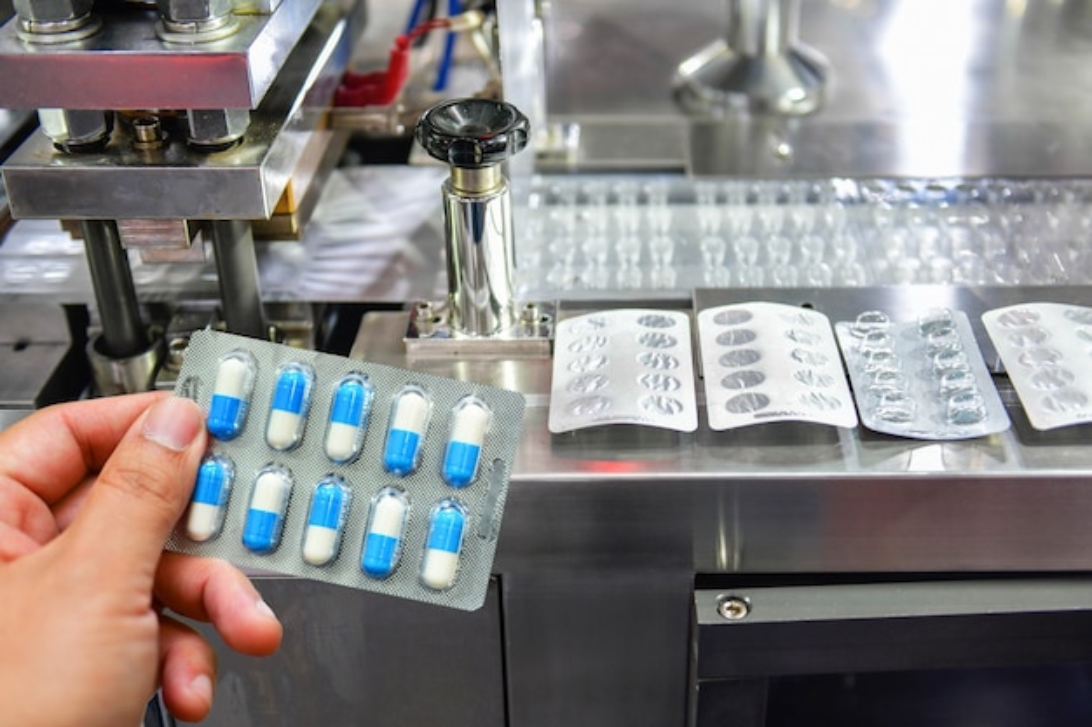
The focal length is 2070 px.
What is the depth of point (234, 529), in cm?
49.5
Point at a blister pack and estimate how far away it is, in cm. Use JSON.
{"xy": [346, 469], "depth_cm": 50.2}
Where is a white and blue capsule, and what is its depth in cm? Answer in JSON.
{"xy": [327, 520], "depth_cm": 49.6}
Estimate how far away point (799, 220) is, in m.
0.641
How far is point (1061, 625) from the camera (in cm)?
53.1
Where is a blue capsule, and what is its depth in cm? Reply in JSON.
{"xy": [267, 509], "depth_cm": 49.5}
